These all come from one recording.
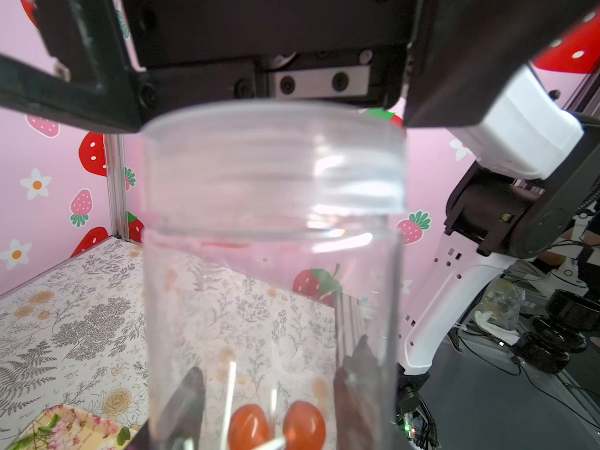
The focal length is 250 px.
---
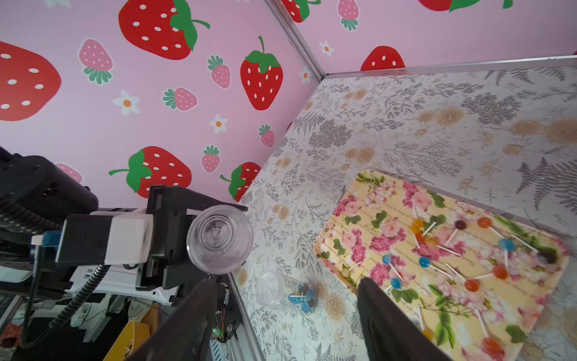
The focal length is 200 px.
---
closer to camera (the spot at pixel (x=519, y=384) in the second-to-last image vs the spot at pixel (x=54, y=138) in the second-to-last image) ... the spot at pixel (x=54, y=138) in the second-to-last image
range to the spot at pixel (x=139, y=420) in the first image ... 0.344 m
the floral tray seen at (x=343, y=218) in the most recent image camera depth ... 0.449 m
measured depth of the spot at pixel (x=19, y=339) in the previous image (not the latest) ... 0.388 m
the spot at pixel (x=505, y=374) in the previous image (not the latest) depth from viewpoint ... 0.633 m
